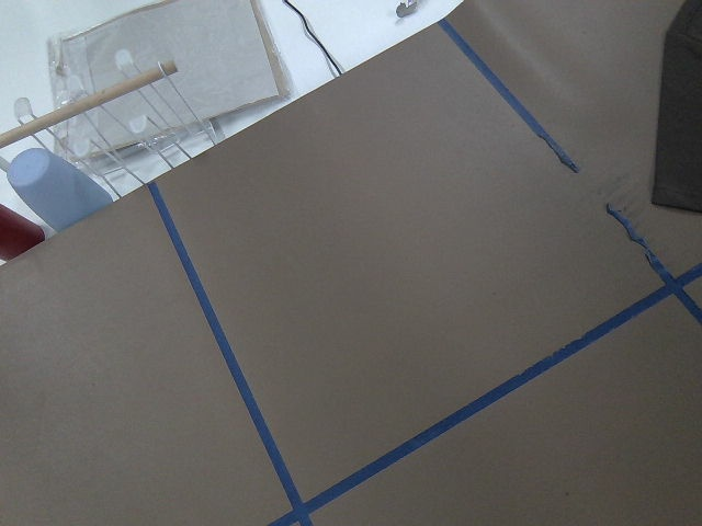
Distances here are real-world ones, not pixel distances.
| Euclidean pixel (261,72)–pixel (359,441) | 54.6 cm |
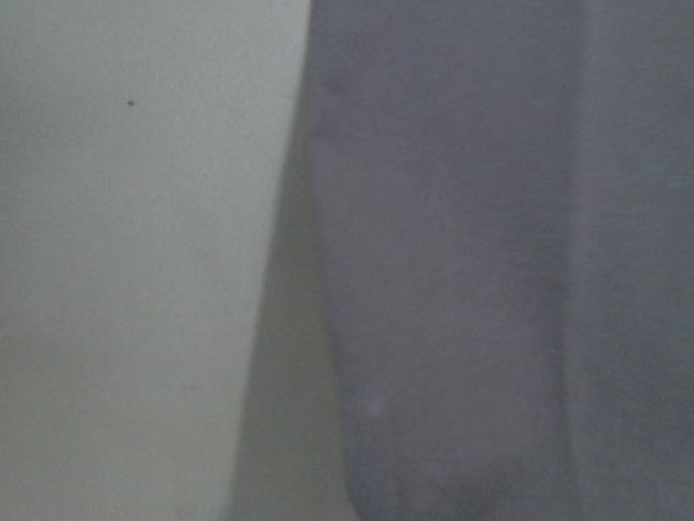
| Euclidean pixel (613,307)–pixel (591,43) | 9.5 cm |
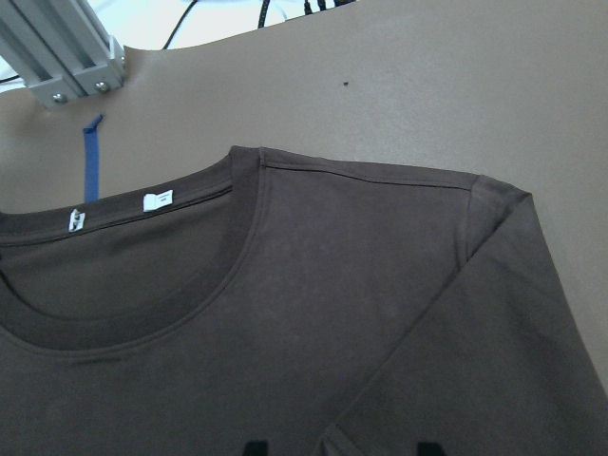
| Euclidean pixel (168,178)–pixel (256,440) | 17.2 cm |
